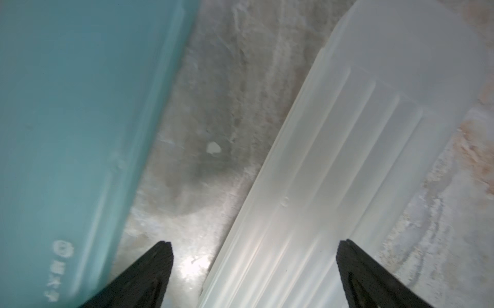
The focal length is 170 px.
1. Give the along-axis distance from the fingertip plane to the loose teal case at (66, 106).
3 centimetres
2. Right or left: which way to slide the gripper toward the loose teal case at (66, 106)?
left
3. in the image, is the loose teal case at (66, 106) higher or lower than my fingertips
higher
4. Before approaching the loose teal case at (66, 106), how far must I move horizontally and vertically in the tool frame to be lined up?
left 10 centimetres, up 7 centimetres
